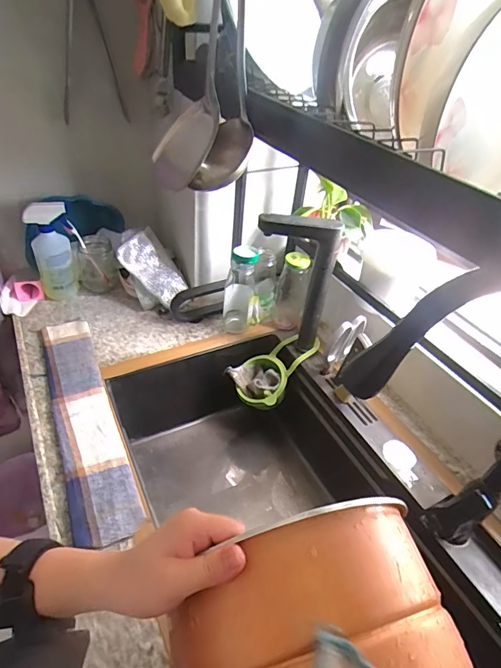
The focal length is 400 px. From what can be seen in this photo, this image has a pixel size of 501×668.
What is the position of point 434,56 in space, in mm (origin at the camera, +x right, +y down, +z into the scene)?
(154, -232, 337)

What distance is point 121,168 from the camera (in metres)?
1.03

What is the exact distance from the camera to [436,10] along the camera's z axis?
0.31 m

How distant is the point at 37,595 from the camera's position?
0.964ft

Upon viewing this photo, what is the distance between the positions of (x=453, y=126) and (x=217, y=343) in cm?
57.7

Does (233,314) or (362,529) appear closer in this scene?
(362,529)

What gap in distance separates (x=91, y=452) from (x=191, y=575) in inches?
15.55

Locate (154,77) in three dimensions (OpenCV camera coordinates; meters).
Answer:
(-0.188, -0.502, 0.789)

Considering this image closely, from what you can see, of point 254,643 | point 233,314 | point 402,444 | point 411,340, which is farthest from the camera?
point 233,314

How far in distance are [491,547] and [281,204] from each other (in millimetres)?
722

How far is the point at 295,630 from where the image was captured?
25.2 centimetres

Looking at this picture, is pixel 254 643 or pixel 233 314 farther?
pixel 233 314

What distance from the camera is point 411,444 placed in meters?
0.68

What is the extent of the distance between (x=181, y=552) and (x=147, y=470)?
593 millimetres

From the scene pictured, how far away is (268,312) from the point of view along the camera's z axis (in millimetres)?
879

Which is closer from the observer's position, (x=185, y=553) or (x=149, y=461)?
(x=185, y=553)

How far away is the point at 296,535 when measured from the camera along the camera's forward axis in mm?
279

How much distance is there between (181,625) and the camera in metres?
0.30

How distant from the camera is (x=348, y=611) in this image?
25.5 centimetres

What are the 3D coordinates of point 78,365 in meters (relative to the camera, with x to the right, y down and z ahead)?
(-0.315, 0.058, 0.737)

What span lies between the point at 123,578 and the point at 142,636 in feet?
0.78

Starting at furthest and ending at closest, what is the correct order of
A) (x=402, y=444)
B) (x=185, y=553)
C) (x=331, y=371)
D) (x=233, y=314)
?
1. (x=233, y=314)
2. (x=331, y=371)
3. (x=402, y=444)
4. (x=185, y=553)

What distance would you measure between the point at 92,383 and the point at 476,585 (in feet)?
2.16
